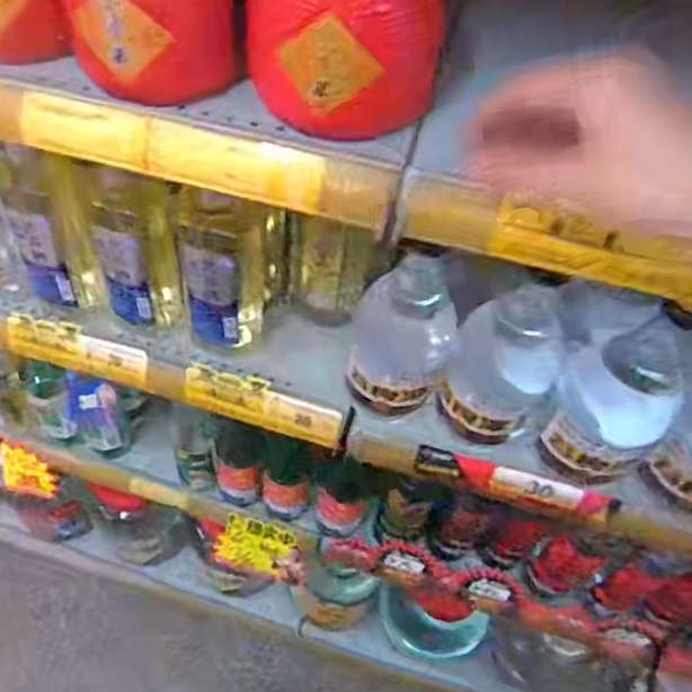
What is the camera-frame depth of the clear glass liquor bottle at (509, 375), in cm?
62.9
